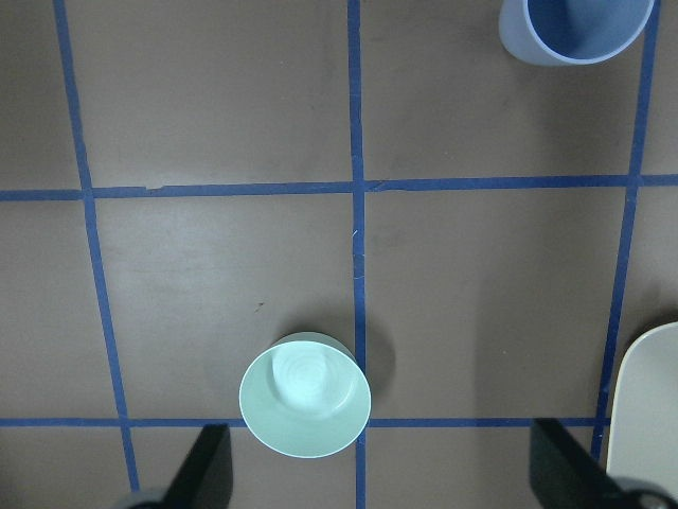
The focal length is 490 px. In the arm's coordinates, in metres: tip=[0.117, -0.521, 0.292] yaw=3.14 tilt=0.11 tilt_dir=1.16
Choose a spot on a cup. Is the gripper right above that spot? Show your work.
Cup: pixel (580, 41)
Going straight down, the gripper lands at: (368, 250)
Offset right in the image ~ 0.160 m
Offset up in the image ~ 0.165 m
Image right, in the arm's axes = (cos(yaw), sin(yaw)) = (cos(3.14), sin(3.14)) = (-1.000, 0.002)
Image up, in the arm's axes = (-sin(yaw), cos(yaw)) = (-0.002, -1.000)
Move = offset right * image right + offset up * image up = 0.160 * (-1.000, 0.002) + 0.165 * (-0.002, -1.000) = (-0.160, -0.165) m
Goal = tip + move = (0.117, -0.521) + (-0.160, -0.165) = (-0.043, -0.686) m
Distance to move = sqrt((-0.160)**2 + (-0.165)**2) = 0.230 m
Lined up (within 0.02 m)? 0.230 >= 0.02, so no
